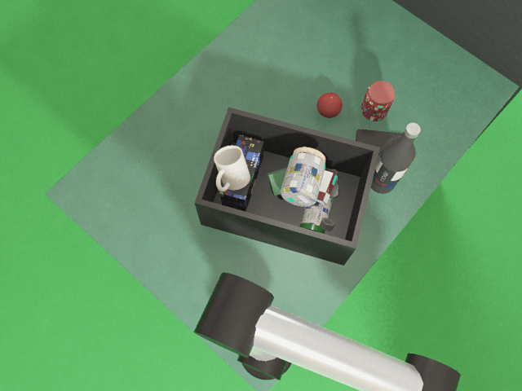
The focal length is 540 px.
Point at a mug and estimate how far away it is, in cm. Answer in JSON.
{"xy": [233, 172], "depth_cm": 126.1}
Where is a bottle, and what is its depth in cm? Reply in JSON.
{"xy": [395, 160], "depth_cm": 125.8}
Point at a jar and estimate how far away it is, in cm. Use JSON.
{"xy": [303, 177], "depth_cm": 122.9}
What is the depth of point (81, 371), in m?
1.989
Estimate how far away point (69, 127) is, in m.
2.328
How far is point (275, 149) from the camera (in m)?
1.446
